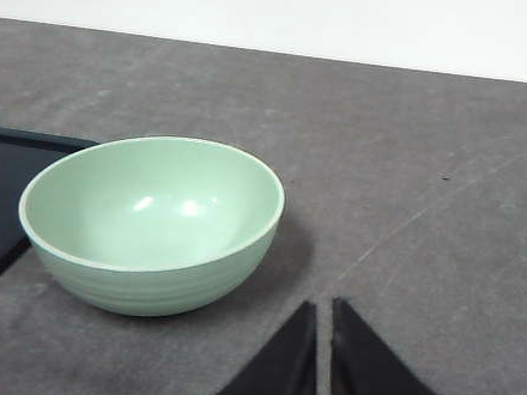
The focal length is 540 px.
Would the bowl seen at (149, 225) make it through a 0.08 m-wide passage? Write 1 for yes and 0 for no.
0
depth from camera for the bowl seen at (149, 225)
0.354 m
